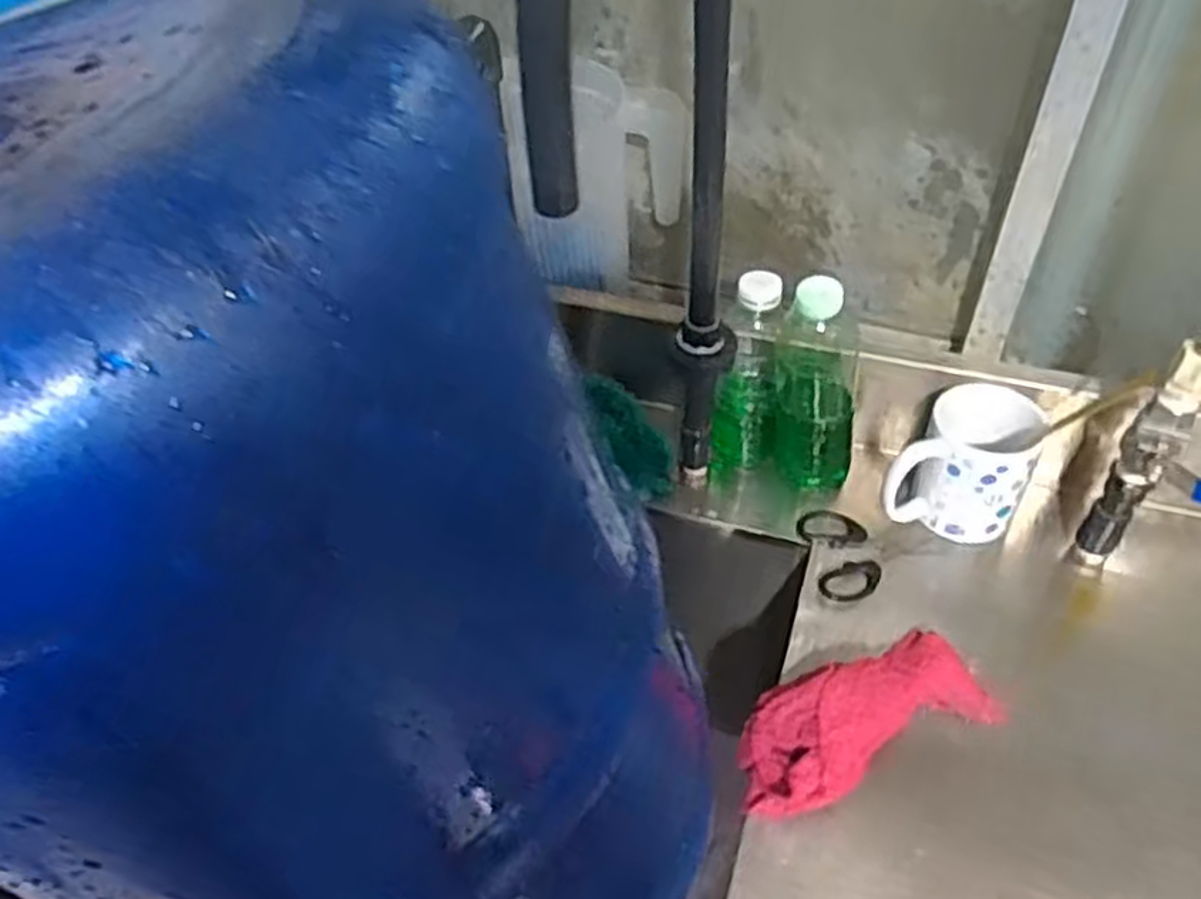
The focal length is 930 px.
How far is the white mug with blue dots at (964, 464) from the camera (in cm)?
71.4
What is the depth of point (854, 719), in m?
0.594
